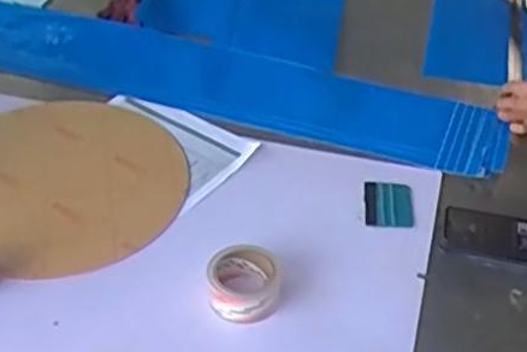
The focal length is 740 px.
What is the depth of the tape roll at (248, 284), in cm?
99.4
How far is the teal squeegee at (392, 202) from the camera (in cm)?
113.7
